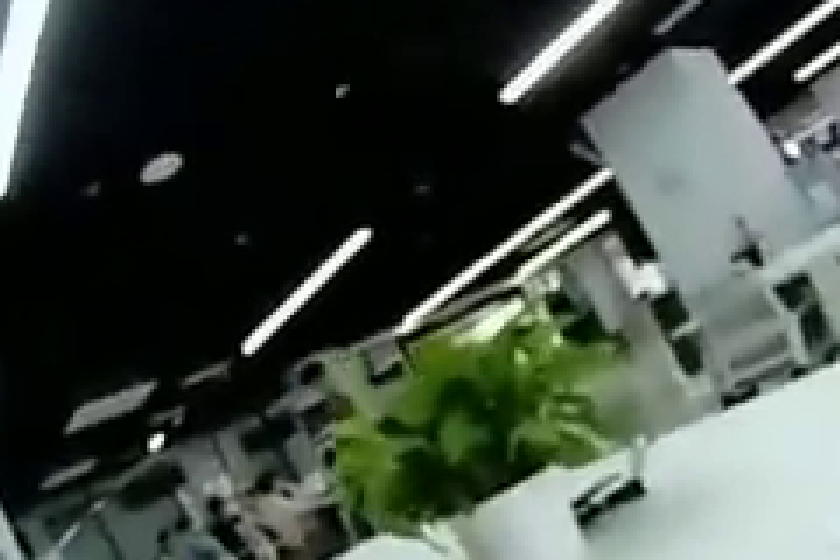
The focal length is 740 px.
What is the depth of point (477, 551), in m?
0.84
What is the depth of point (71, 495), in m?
5.47
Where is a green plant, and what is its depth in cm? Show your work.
Location: (495, 407)
Opposite edges: (338, 472), (611, 355)
Size in the image = √((611 − 338)² + (472 − 355)²) = 297 px
Physical size ≈ 36.8 cm
Distance from the camera = focal length × physical size / size in the image = 740 × 36.8 / 297 = 91.7 cm
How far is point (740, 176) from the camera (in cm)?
481.1
